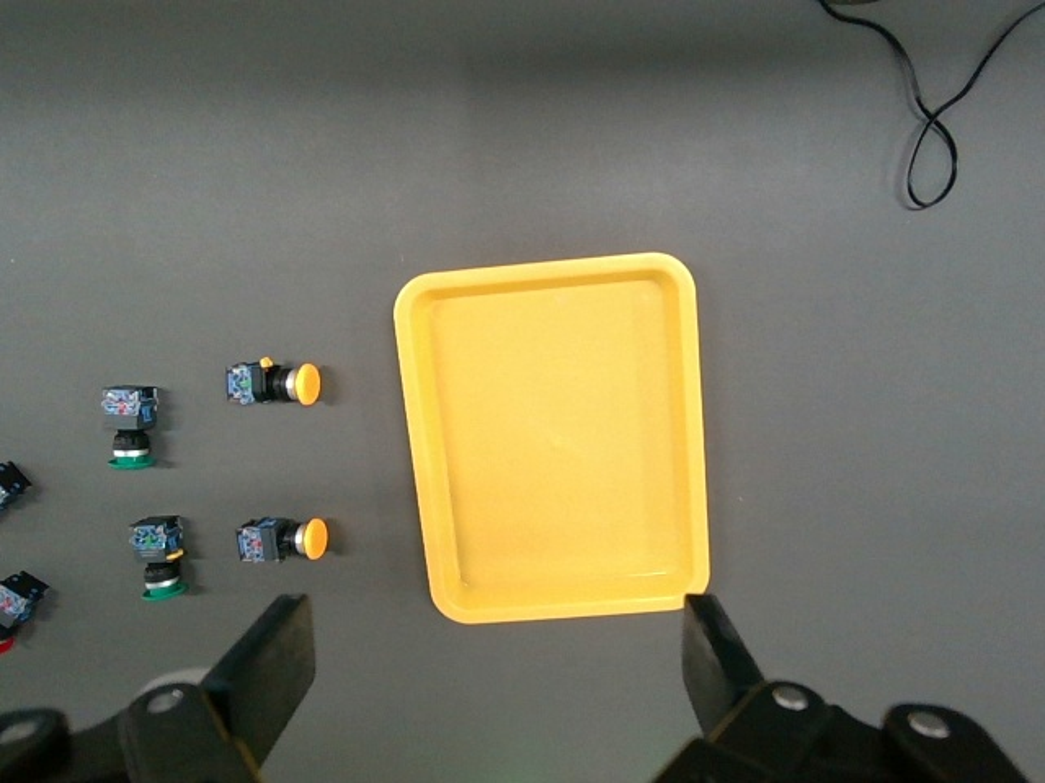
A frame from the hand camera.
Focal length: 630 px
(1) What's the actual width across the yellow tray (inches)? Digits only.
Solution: 10.5
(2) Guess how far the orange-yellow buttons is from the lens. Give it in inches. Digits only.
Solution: 22.8
